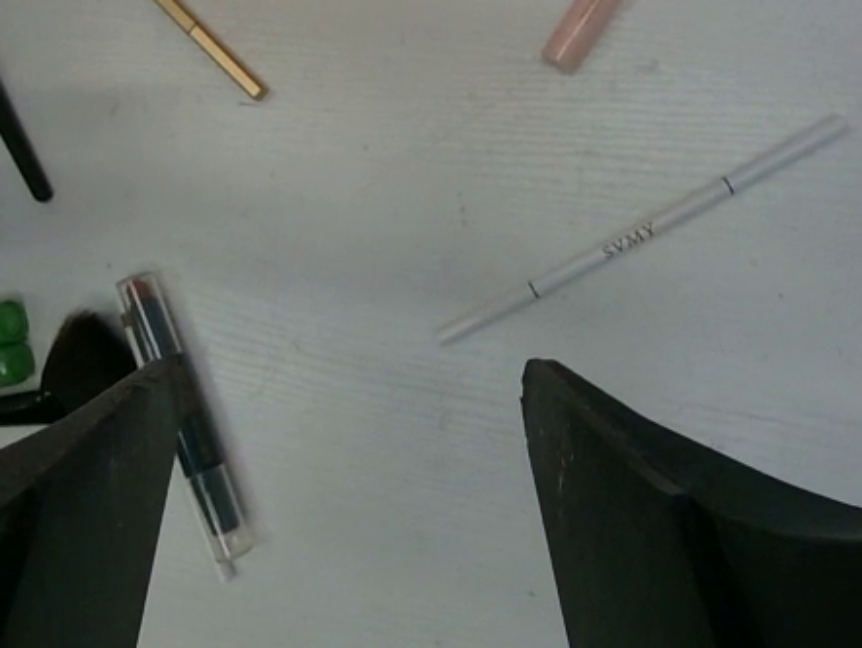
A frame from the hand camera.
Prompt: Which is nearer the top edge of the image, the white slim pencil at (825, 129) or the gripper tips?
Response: The white slim pencil at (825, 129)

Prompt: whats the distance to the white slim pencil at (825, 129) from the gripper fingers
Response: 19.6 cm

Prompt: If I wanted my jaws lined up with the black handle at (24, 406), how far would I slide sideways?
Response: Left 14.2 cm

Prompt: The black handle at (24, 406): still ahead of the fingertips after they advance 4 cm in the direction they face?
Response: Yes

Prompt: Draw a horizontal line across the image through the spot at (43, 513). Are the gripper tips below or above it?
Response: Above

